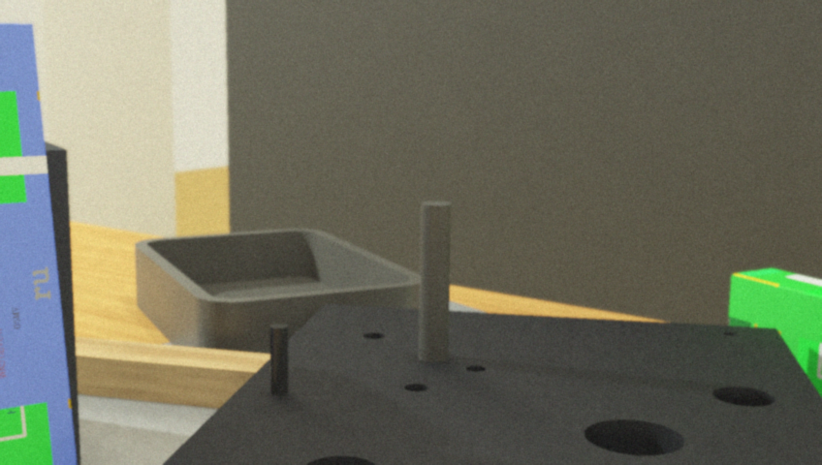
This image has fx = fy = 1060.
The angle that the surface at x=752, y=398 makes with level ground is 90°.
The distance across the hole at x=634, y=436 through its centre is 3 centimetres.
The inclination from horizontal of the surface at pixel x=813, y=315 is 90°.
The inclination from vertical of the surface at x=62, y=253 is 0°.
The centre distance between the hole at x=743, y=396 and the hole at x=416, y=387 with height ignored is 12 centimetres.
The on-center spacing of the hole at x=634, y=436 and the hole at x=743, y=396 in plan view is 7 centimetres.
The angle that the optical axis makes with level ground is 10°.
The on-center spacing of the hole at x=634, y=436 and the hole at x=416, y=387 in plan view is 9 centimetres.
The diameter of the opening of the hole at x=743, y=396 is 2 centimetres.
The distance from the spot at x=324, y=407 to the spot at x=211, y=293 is 30 centimetres.
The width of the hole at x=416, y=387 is 1 centimetre.
